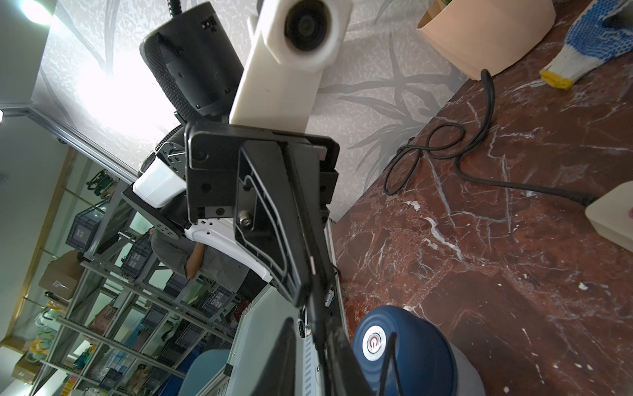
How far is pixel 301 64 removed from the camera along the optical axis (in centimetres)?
10.3

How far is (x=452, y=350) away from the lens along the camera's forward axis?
0.21 meters

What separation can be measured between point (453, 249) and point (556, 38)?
1.389 feet

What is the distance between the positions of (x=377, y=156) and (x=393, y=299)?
0.45 meters

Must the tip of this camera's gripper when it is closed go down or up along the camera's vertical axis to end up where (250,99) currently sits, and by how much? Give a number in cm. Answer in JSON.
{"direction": "up", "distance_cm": 10.4}

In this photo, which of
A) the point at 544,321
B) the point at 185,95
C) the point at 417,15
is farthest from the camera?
the point at 417,15

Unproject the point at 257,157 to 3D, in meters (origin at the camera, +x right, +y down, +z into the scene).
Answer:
(-0.026, -0.020, 0.115)

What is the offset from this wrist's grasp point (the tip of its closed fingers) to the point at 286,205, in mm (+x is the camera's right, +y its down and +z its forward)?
(-11, -48, 7)

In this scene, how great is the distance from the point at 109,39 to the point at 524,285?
996 mm

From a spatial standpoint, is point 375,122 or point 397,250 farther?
point 375,122

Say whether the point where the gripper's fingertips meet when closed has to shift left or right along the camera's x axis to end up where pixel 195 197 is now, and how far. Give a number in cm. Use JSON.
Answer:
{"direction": "left", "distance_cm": 7.0}

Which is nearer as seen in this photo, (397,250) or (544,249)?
(544,249)

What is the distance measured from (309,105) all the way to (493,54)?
53.6cm

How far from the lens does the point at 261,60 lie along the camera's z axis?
112 mm

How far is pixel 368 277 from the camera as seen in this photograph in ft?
1.49

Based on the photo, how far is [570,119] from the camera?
0.30 metres

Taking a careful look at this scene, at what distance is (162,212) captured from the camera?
0.40 m

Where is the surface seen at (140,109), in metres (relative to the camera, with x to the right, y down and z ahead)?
(-0.509, -0.254, 0.673)

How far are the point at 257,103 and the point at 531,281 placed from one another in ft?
1.05

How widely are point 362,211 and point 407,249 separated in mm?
235

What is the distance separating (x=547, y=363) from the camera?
19.7cm

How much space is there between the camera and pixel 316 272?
88mm

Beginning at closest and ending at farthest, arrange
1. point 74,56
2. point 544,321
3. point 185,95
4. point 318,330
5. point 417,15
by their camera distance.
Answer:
point 318,330
point 185,95
point 544,321
point 417,15
point 74,56

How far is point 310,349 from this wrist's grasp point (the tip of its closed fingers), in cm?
44.7

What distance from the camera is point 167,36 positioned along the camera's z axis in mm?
150

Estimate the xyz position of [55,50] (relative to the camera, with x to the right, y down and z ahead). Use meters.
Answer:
(-0.709, -0.388, 0.620)

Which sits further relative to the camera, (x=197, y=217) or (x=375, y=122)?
(x=375, y=122)
